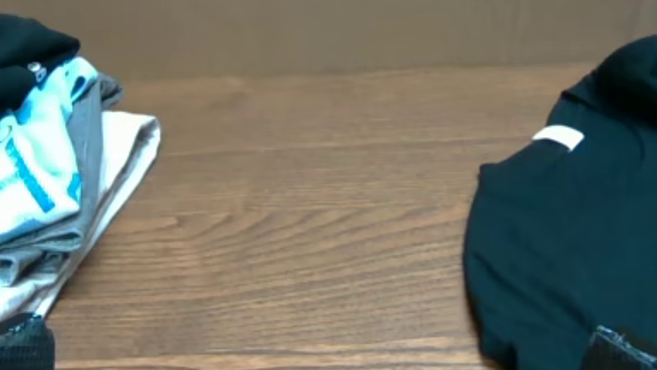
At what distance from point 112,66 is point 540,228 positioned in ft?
1.51

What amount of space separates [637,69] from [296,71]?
0.33 meters

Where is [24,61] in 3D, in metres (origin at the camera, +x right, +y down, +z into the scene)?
(-0.208, -0.085, 0.375)

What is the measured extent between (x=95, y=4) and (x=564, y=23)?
0.49m

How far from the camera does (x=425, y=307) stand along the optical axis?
327mm

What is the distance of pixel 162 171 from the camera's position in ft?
1.49

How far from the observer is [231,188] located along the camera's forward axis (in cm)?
43.2

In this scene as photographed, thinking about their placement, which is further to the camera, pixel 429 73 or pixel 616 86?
pixel 429 73

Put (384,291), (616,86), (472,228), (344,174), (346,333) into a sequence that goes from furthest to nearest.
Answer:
(616,86) → (344,174) → (472,228) → (384,291) → (346,333)

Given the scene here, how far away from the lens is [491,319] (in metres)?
0.31

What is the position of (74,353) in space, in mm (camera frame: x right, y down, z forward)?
(-136, 90, 304)

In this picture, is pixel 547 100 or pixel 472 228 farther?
pixel 547 100

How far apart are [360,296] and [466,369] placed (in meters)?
0.07

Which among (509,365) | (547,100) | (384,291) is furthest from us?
(547,100)

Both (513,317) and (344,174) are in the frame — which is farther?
(344,174)

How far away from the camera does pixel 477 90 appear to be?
566 mm

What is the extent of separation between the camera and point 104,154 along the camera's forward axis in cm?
39.8

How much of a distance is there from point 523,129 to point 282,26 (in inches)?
10.37

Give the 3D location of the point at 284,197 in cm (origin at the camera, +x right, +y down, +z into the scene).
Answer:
(-3.3, 0.9, 42.0)

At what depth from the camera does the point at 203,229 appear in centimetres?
39.0

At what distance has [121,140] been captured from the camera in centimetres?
41.9

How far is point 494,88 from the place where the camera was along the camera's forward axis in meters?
0.57

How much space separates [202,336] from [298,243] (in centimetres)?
9.2
